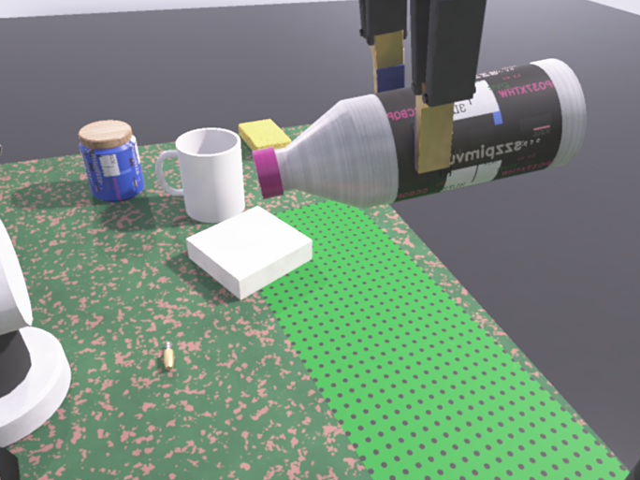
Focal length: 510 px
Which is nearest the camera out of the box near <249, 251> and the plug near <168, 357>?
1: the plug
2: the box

1: the plug

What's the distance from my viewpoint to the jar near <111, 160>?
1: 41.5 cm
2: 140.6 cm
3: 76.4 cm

3: 76.4 cm

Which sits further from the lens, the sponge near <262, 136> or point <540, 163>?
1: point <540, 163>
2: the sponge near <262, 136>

2: the sponge near <262, 136>

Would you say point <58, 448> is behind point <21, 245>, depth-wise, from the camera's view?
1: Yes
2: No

2: No

